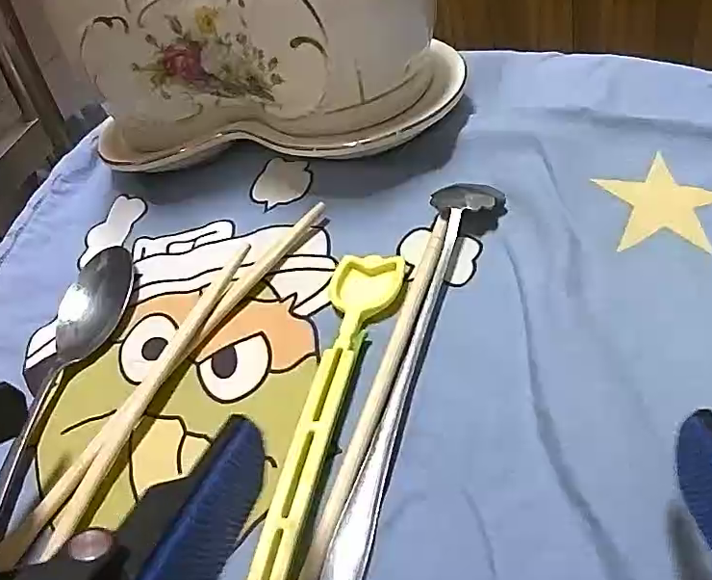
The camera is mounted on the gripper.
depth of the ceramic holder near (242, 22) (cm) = 19.5
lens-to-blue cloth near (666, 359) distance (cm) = 15.2
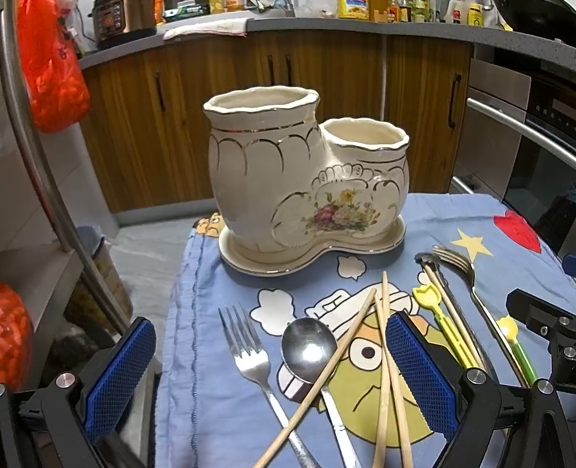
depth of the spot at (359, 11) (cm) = 105.5
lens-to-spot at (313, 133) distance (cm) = 19.4
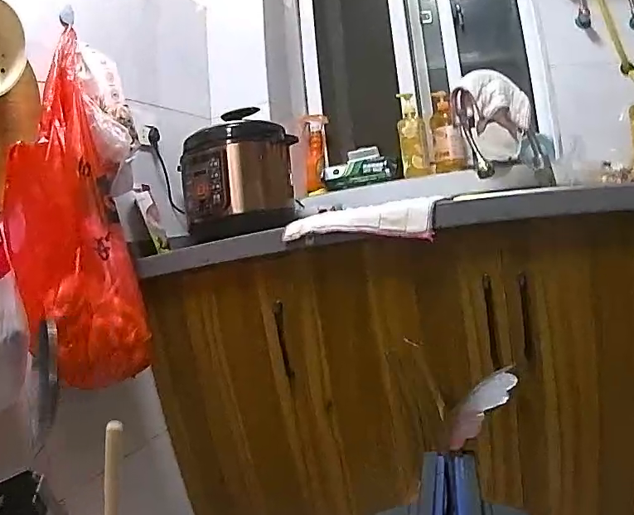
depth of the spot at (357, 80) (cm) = 165.4
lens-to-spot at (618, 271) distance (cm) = 77.1
